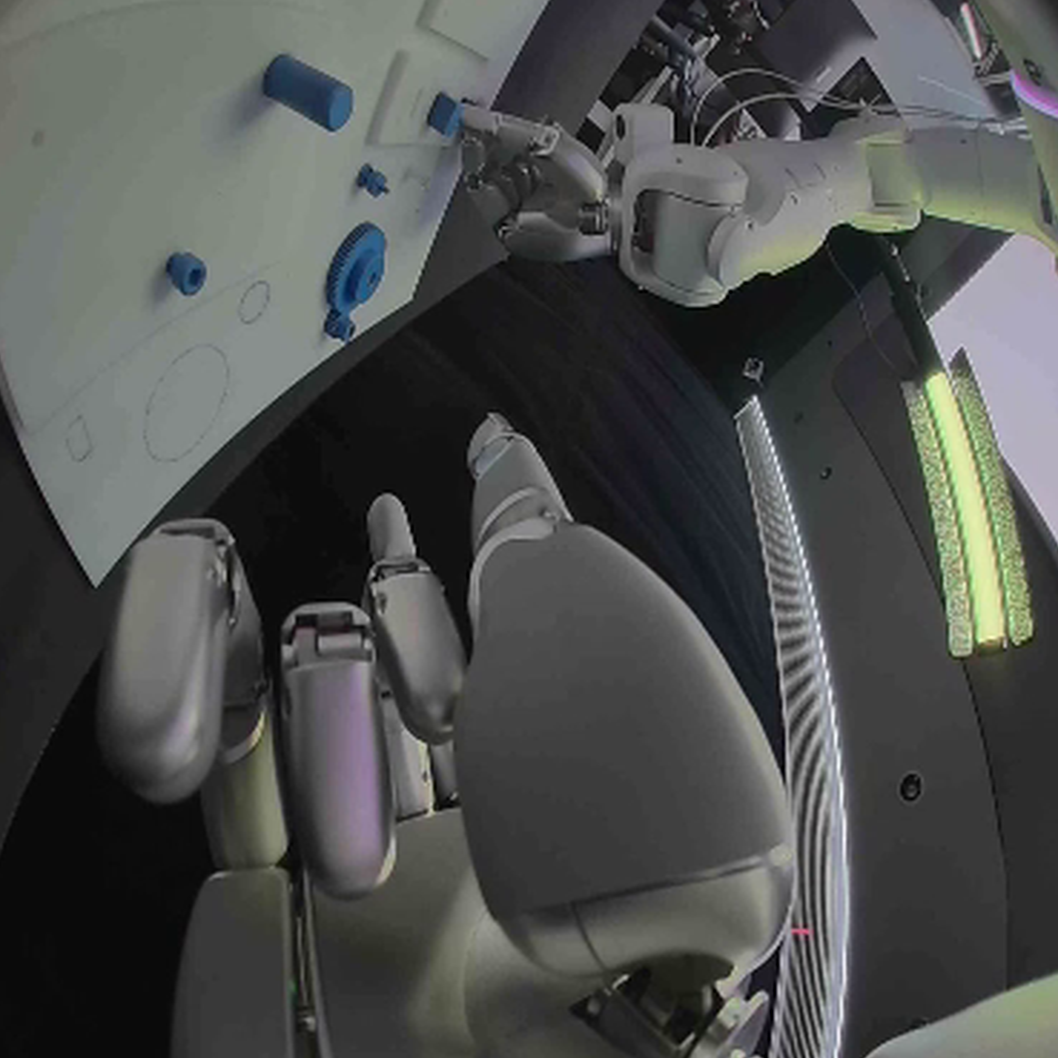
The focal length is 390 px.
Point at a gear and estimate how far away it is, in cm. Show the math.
Pixel: (356, 268)
Edge pixels: (350, 307), (364, 225)
Size in pixels = sqrt((364 - 350)^2 + (307 - 225)^2) = 83 px
True size: about 5.1 cm
Depth = focal length * true size / size in pixels = 390 * 5.1 / 83 = 24.0 cm
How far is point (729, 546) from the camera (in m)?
1.50
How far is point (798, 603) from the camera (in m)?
1.41
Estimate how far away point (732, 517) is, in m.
1.66
